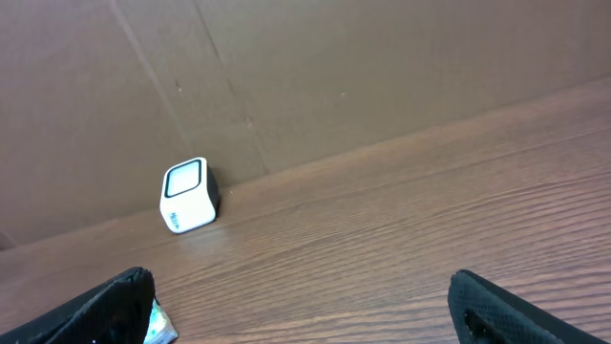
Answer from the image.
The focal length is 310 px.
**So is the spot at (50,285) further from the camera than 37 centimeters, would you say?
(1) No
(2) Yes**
2

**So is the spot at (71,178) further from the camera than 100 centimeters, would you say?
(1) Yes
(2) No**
2

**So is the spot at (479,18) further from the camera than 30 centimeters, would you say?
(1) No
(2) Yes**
2

